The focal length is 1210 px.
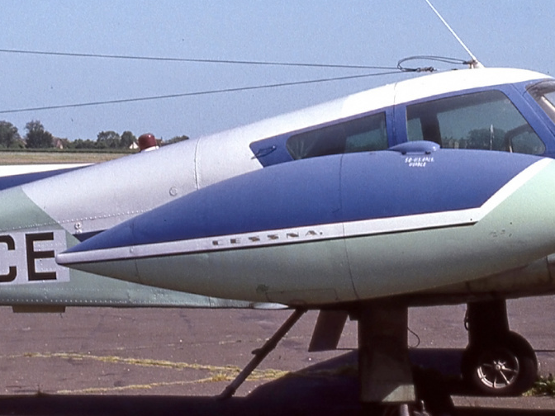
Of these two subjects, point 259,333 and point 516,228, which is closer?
point 516,228

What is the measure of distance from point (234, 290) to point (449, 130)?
259 centimetres

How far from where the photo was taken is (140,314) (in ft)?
61.1

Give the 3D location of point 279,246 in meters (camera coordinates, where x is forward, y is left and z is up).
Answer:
(7.55, -0.01, -0.24)

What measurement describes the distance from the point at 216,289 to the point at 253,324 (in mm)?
9364

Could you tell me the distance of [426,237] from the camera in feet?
24.0

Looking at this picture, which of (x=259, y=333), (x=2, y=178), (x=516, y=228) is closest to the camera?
(x=516, y=228)

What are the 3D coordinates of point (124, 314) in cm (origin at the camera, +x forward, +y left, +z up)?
(1872, 237, -166)

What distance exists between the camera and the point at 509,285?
933 cm

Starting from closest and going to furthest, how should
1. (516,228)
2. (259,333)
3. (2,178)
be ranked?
(516,228) < (2,178) < (259,333)

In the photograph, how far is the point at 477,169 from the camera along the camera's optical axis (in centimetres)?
741

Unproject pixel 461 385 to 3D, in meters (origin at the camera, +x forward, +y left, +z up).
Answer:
(11.79, -1.80, -1.74)

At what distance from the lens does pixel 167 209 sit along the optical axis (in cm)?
790

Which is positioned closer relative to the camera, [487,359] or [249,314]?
[487,359]

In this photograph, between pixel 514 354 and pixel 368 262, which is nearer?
pixel 368 262

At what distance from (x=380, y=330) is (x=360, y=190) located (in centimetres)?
203

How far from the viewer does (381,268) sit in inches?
292

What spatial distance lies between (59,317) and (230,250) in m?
10.9

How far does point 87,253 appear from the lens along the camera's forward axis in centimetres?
777

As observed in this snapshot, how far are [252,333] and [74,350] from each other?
2519 millimetres

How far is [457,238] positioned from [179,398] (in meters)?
5.15

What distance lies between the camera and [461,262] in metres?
7.32

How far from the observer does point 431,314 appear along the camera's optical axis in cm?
1775
